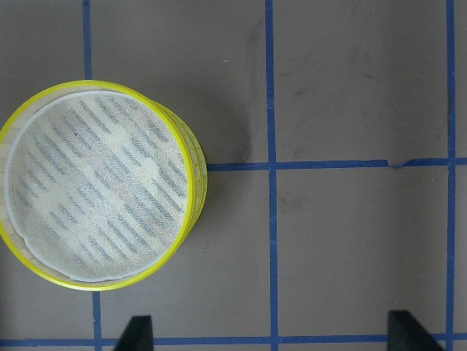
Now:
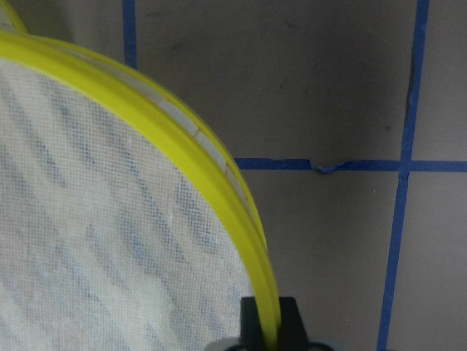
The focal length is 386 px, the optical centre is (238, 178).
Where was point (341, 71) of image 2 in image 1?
[402, 102]
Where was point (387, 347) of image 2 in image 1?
[454, 299]
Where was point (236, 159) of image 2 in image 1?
[338, 161]
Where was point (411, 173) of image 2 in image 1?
[456, 166]
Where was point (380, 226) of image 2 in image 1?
[439, 204]
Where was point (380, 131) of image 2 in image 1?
[432, 139]
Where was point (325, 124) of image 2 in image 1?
[395, 136]
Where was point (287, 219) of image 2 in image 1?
[374, 201]
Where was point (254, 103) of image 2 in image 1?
[348, 125]
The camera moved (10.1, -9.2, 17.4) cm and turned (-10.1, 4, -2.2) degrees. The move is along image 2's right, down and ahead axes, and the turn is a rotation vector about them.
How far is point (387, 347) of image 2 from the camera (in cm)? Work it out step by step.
Match in image 1: (454, 299)
Lens distortion: small
Corrected for the turn = (454, 299) rotated by (10.1, -4, 2.2) degrees = (409, 232)
Shift in y = 232 - 347 = -115 px
Pixels from centre = 232 - 178 = 54 px
Depth = (focal length · move down - pixels from centre · move ahead) / shift = (386 · (-9.2) - 54 · 17.4) / (-115) = (-3551.2 - 939.6) / (-115) = -4490.8 / (-115) = 39.1 cm
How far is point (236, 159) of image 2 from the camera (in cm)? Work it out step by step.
Match in image 1: (338, 161)
Lens distortion: small
Corrected for the turn = (338, 161) rotated by (10.1, -4, 2.2) degrees = (313, 96)
Shift in x = 313 - 236 = 77 px
Pixels from centre = 313 - 238 = 75 px
Depth = (focal length · move right - pixels from centre · move ahead) / shift = (386 · 10.1 - 75 · 17.4) / 77 = (3898.6 - 1305) / 77 = 2593.6 / 77 = 33.7 cm
